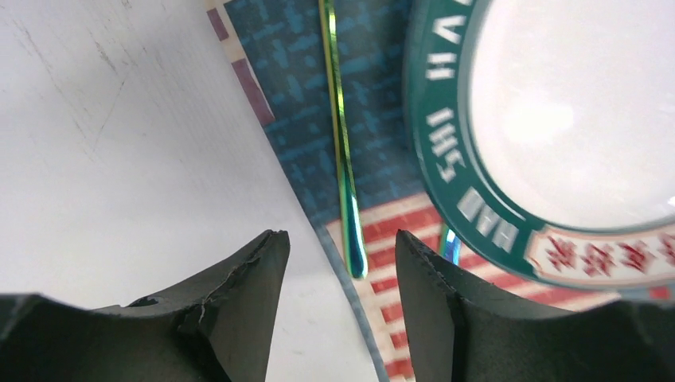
Query: How far are the surface at (489,217) and the surface at (545,85) from each other (centimeters)? Format: JSON
Result: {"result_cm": 5.9}
Query: How far are the surface at (86,106) and the surface at (255,340) from each other (centimeters)? Format: JSON
Result: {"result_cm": 13.2}
Query: How far are the surface at (347,103) and the surface at (298,135) from each other (centimeters)? Format: JSON
Result: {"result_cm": 2.6}
Query: please estimate depth for the surface at (298,135)
(in centimeters) Format: JSON
Result: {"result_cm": 15.4}
Query: depth from camera for the surface at (489,217)
(in centimeters) Format: JSON
Result: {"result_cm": 15.3}
Query: camera to the surface at (545,85) distance pls
(in centimeters) Format: JSON
Result: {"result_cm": 13.8}
Query: Camera distance of the surface at (255,340) (centimeters)? Format: JSON
Result: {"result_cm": 10.3}
Query: Tell me how far into the scene the surface at (347,103) sits, measured from the camera. (in centimeters) Format: JSON
Result: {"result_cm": 14.9}
